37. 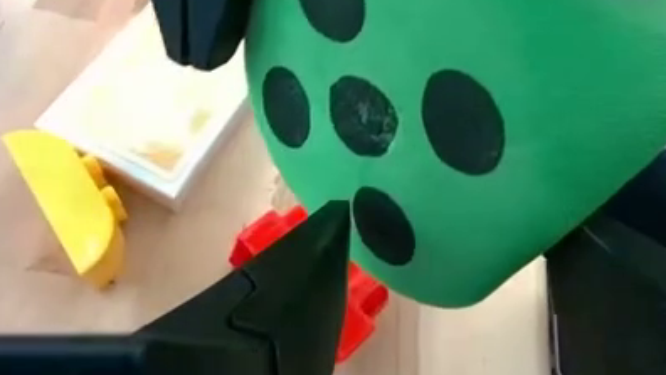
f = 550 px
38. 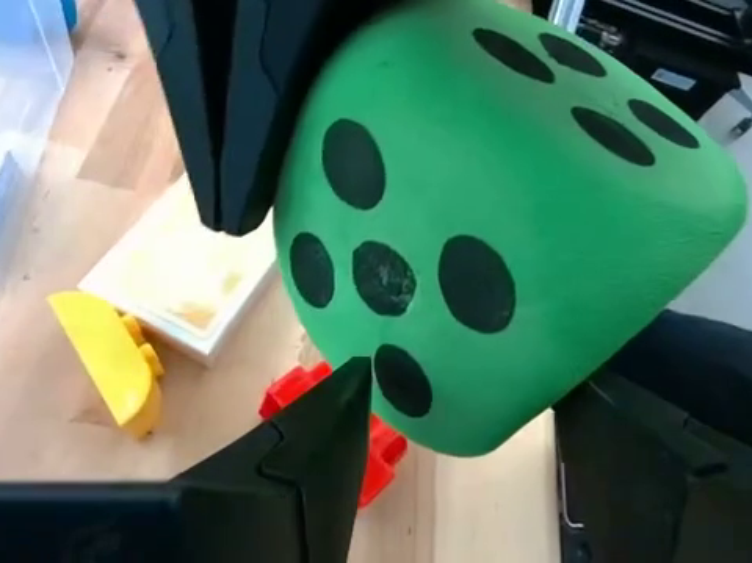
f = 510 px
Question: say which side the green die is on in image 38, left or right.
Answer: right

